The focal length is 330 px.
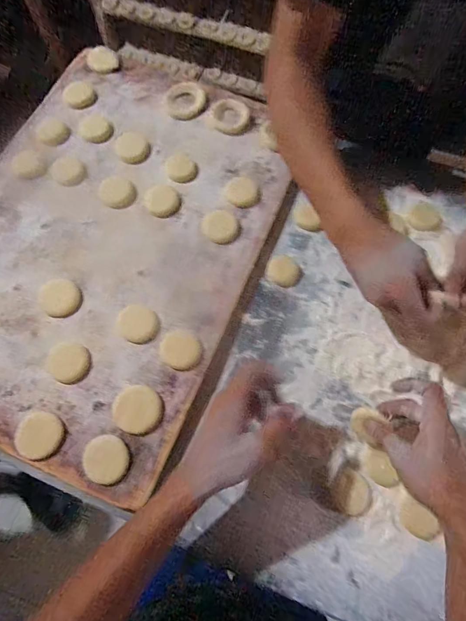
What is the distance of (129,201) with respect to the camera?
0.49 metres

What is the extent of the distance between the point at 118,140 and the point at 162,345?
34.2 cm

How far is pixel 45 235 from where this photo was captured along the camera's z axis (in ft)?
1.54

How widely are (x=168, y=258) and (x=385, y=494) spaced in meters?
0.41

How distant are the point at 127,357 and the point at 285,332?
0.700ft

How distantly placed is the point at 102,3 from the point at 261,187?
1519 millimetres

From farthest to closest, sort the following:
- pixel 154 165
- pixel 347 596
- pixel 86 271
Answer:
1. pixel 154 165
2. pixel 86 271
3. pixel 347 596

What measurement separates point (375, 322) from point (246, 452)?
0.28 metres

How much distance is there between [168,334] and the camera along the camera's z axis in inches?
16.95

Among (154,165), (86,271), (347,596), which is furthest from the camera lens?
(154,165)

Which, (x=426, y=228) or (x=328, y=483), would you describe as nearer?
(x=328, y=483)

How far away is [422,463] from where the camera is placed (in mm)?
309

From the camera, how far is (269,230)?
485 millimetres

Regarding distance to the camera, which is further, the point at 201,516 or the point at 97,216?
the point at 97,216

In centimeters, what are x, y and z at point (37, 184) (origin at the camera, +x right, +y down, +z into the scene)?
(-29.2, -18.7, 48.9)

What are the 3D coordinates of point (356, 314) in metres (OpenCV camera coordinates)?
(0.175, 0.005, 0.466)

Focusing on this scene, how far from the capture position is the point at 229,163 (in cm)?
51.6

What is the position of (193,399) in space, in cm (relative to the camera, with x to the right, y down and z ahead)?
(-5.0, 11.1, 40.9)

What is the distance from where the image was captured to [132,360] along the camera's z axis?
41.7 cm

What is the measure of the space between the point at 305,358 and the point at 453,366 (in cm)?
20.0

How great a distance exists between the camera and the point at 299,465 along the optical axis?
1.318 ft

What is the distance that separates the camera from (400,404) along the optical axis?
14.20 inches
